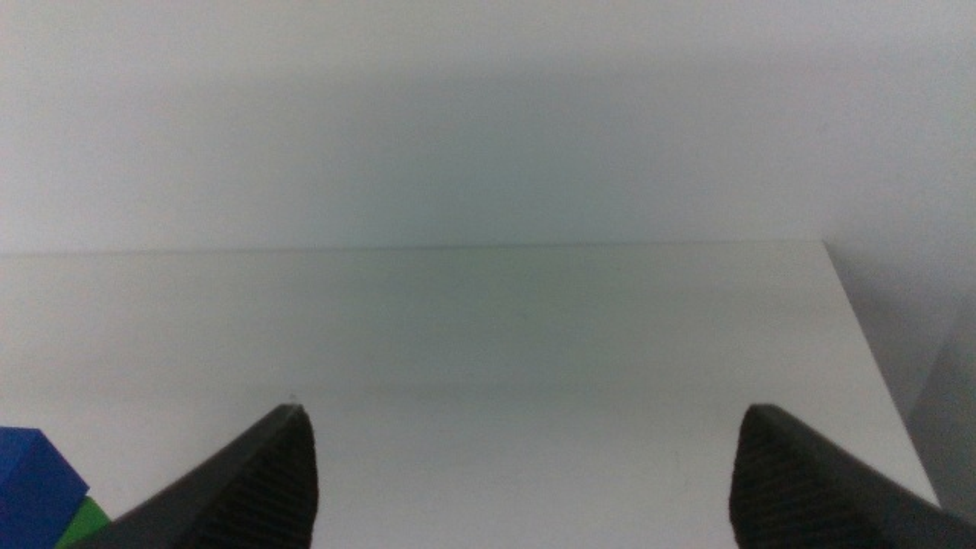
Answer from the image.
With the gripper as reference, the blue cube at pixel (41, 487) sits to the left.
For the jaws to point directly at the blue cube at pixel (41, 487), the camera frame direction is down.
